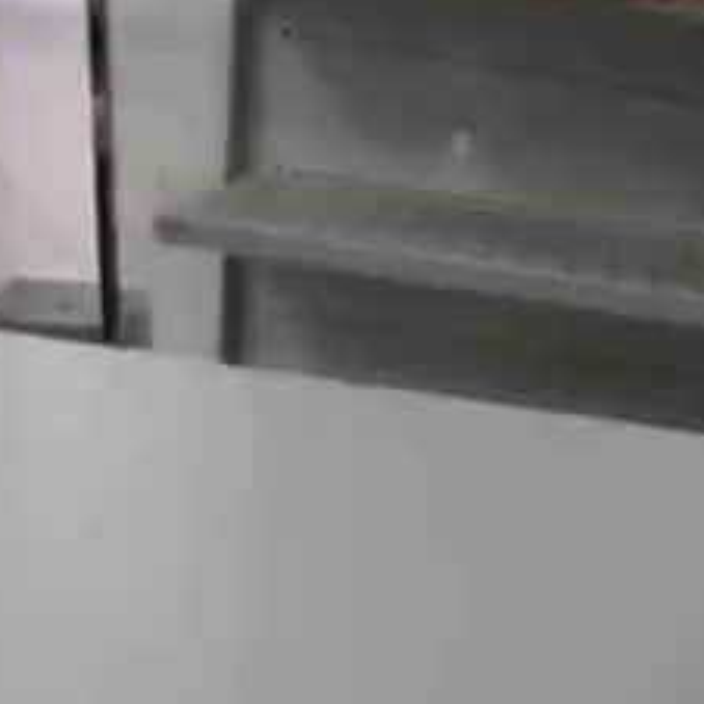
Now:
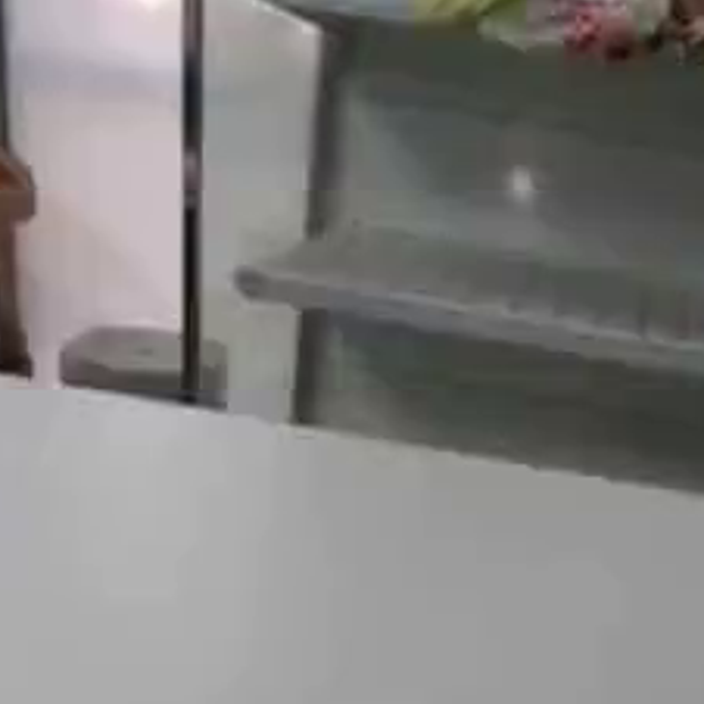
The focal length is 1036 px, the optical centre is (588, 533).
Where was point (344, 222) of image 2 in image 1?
[266, 166]
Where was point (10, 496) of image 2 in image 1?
out of view
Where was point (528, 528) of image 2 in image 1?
[453, 457]
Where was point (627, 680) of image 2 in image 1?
[551, 597]
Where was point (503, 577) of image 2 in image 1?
[427, 504]
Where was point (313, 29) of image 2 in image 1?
out of view
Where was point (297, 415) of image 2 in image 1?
[226, 366]
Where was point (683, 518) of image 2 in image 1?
[609, 446]
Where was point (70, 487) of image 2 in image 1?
out of view
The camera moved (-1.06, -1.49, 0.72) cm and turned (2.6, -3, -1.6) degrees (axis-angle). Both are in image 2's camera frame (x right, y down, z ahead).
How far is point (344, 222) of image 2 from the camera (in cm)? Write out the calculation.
Match in image 1: (266, 166)
Lens distortion: small
With the camera's turn undone = (266, 166) rotated by (-2.6, 3, 1.6) degrees = (338, 215)
Parallax in y = 215 − 222 = -7 px, too small to triangulate
Depth ≈ 168.1 cm
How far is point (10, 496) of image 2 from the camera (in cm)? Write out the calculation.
Match in image 1: out of view, so can't triangulate
Depth ≈ 53.8 cm
